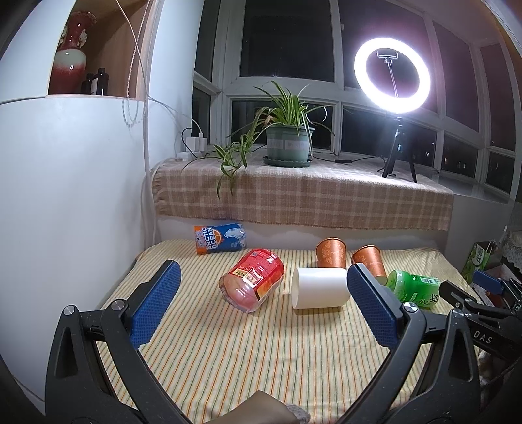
### How wide must the gripper open to fit around the red cup @ <253, 280>, in centimeters? Just the number.
7.6

### How far off is the green cup @ <416, 288> from the red cup @ <253, 280>, in centimeters? Just the number.
30.2

